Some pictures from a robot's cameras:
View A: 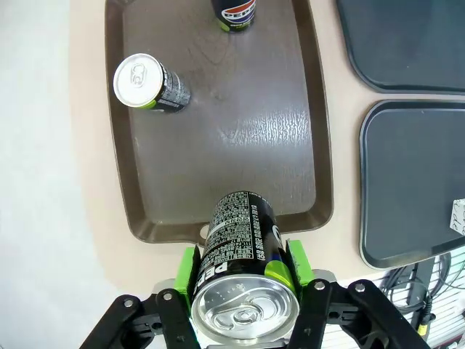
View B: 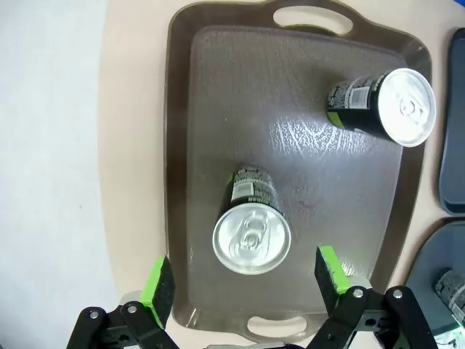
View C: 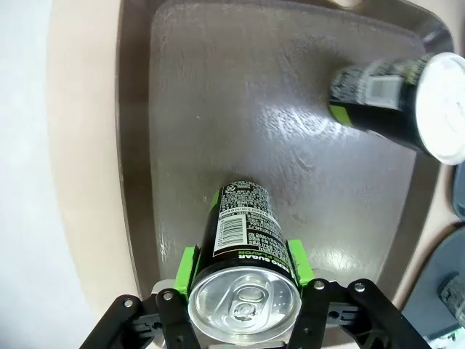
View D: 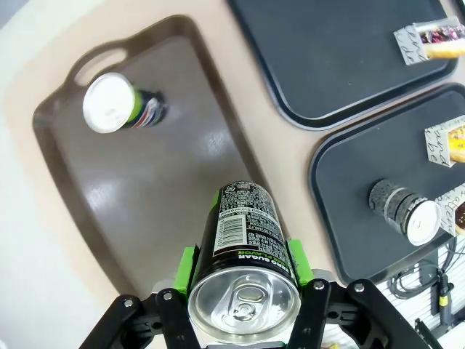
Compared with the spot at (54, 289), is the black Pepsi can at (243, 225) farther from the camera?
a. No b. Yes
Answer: a
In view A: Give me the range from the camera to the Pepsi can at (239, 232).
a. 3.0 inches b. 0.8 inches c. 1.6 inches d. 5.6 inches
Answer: d
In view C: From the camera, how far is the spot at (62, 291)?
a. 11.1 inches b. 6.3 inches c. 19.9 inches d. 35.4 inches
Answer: a
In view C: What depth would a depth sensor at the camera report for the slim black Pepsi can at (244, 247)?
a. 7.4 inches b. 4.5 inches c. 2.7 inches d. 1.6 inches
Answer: b
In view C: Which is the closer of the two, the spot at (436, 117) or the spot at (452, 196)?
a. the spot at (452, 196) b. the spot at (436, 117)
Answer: b
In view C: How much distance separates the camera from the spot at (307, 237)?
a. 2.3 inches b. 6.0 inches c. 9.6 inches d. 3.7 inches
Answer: c
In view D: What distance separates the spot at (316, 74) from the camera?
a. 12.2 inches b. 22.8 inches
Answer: a
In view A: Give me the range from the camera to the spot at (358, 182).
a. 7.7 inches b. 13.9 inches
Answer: b
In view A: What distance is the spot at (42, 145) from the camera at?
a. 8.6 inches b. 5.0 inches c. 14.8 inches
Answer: c
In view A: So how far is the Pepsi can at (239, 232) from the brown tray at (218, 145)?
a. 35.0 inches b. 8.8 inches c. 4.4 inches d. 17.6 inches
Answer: b
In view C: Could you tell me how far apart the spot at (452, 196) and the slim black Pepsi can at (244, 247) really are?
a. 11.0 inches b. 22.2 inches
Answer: a
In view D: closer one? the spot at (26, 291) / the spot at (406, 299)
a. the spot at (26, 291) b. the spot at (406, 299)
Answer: a
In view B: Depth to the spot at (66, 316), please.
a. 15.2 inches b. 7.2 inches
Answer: a
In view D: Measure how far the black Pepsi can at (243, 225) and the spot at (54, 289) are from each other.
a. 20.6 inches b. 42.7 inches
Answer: a
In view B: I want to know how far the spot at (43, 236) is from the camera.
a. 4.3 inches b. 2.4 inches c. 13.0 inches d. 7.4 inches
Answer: c
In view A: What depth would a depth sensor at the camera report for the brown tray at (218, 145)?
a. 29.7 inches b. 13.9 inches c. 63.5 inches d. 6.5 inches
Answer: b
